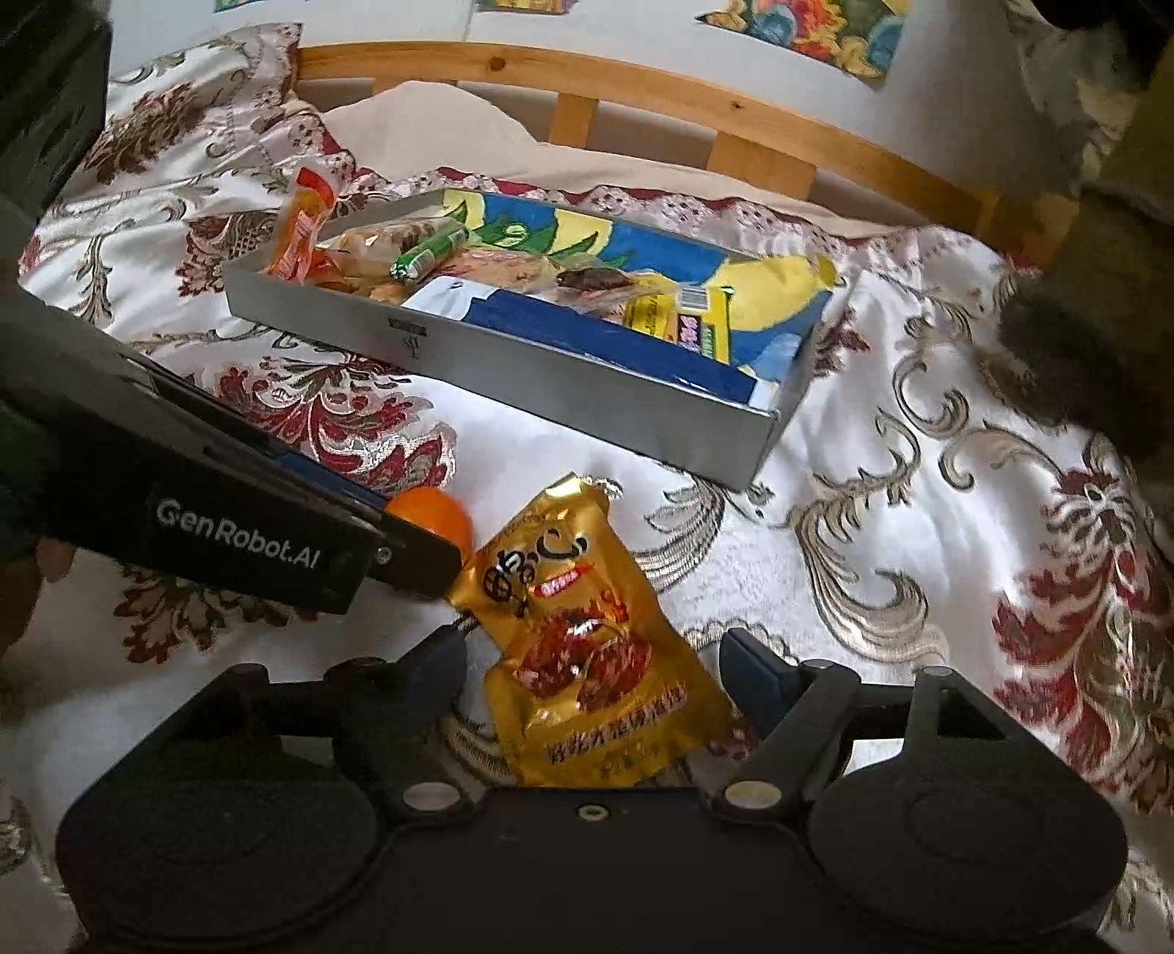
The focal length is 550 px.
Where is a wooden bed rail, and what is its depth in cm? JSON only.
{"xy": [768, 147], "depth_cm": 47.1}
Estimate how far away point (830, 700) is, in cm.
8.0
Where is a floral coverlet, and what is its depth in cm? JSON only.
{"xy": [915, 521], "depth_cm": 22.4}
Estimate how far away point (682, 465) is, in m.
0.21
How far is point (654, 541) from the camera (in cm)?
17.6
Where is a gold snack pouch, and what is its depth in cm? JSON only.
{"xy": [596, 697], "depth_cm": 14.2}
